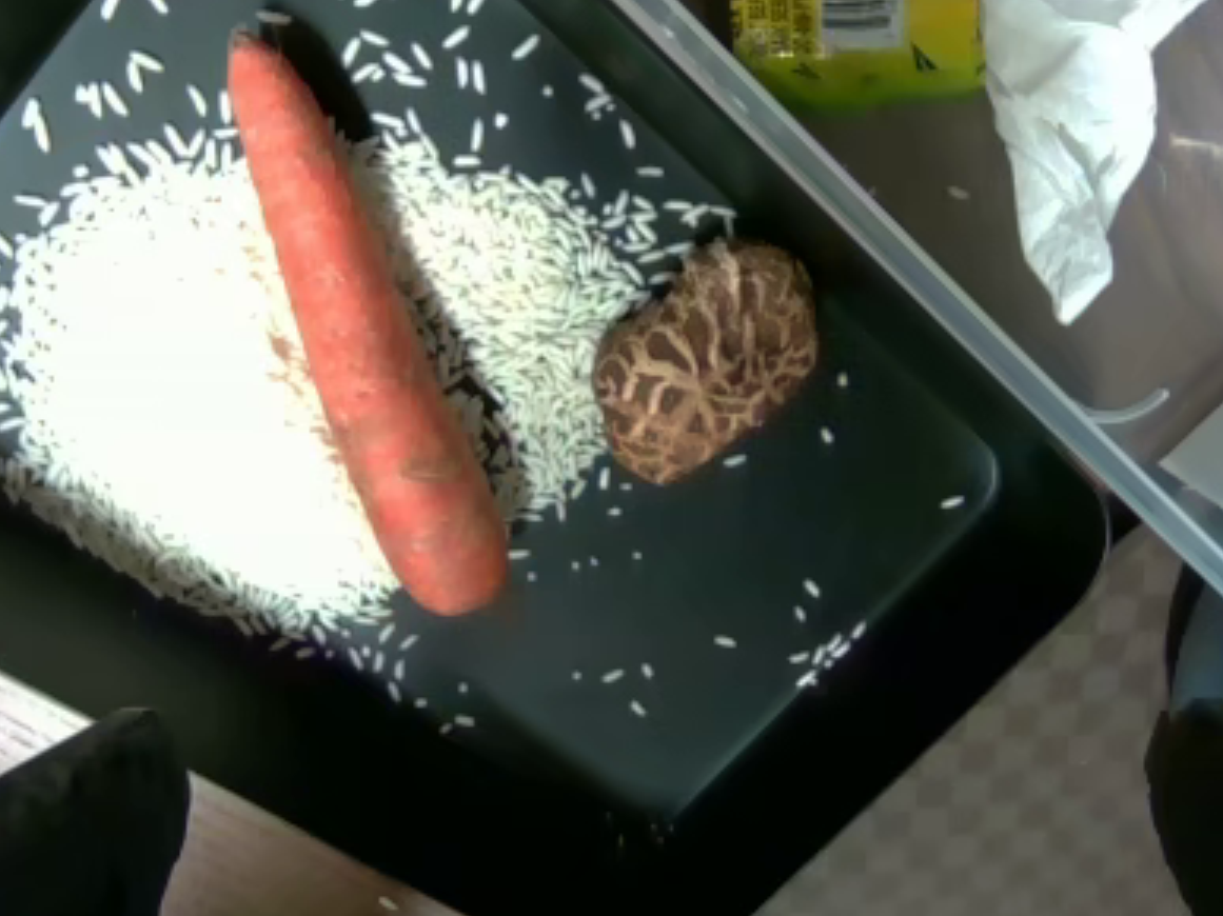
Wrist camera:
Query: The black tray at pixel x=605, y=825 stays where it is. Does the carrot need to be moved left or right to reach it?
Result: right
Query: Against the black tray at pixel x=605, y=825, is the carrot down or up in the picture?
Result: up
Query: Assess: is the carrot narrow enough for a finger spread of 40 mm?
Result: yep
